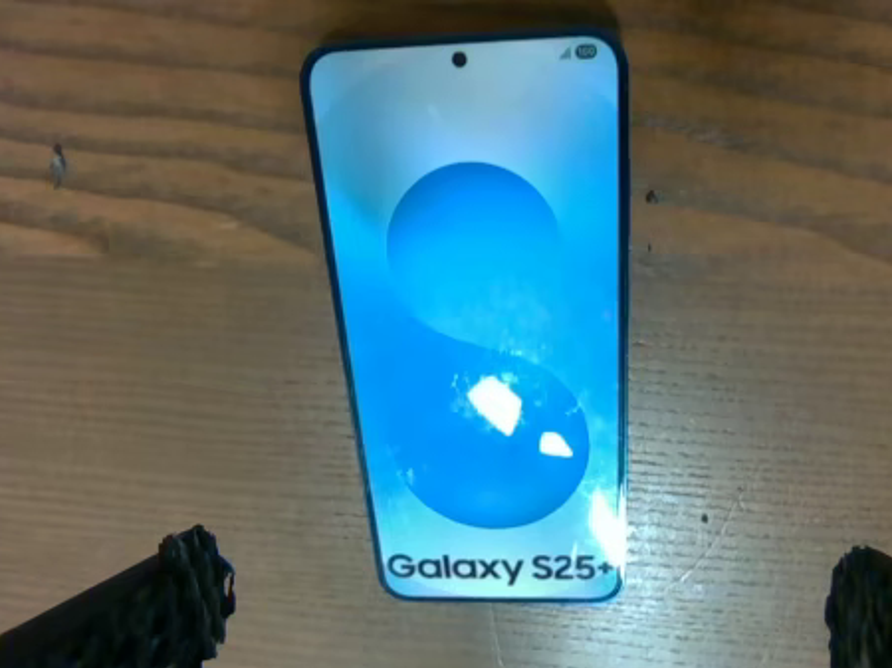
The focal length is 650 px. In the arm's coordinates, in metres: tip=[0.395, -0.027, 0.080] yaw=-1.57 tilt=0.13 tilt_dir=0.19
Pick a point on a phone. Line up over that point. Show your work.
Phone: at (466, 127)
Spot straight below the gripper: (530, 386)
Offset right in the picture ≈ -0.016 m
Offset up in the picture ≈ 0.065 m
Picture right, in the arm's axes = (cos(yaw), sin(yaw)) = (cos(-1.57), sin(-1.57)) = (0.001, -1.000)
Picture up, in the arm's axes = (-sin(yaw), cos(yaw)) = (1.000, 0.001)
Move = offset right × picture right + offset up × picture up = -0.016 × (0.001, -1.000) + 0.065 × (1.000, 0.001) = (0.065, 0.016) m
New position = tip + move = (0.395, -0.027) + (0.065, 0.016) = (0.460, -0.011) m
Distance to move = √(0.065² + 0.016²) = 0.067 m
Lined up to begin with (within 0.02 m)? 0.067 ≥ 0.02, so no
